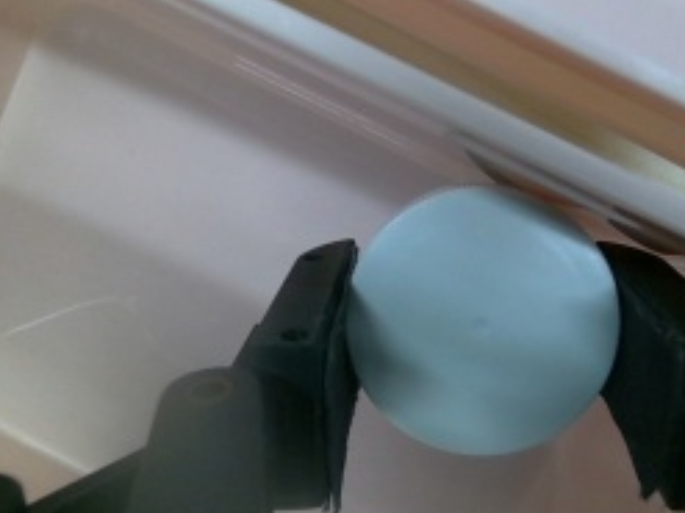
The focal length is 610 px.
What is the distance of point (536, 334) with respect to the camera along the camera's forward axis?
8.2 centimetres

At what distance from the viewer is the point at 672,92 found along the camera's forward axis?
0.186 feet

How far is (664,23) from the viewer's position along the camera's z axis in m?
0.070

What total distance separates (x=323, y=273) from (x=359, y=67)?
41 mm

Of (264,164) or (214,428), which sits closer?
(214,428)

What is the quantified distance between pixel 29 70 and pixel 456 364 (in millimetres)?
180

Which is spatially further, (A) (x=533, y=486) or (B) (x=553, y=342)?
(A) (x=533, y=486)

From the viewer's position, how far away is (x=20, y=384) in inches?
8.60

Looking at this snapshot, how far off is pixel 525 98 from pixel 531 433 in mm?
49

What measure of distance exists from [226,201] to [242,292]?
1.16 inches

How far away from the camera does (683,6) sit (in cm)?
6.9

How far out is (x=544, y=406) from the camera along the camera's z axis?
3.26 inches

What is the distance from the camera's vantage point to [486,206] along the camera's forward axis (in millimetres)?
84

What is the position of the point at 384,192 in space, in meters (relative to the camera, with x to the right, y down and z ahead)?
(0.013, -0.020, 0.185)

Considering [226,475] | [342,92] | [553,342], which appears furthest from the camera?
[342,92]

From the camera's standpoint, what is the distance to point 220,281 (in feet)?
0.656

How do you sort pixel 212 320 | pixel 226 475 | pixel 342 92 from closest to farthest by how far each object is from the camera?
1. pixel 226 475
2. pixel 342 92
3. pixel 212 320

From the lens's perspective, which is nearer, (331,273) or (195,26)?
(331,273)

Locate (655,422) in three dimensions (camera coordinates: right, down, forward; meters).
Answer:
(0.040, 0.021, 0.072)

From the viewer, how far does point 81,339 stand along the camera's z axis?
0.696ft

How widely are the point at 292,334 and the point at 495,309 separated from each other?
0.091 feet

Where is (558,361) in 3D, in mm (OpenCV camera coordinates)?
(30, 15, 82)

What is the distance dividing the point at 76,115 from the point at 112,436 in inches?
4.20
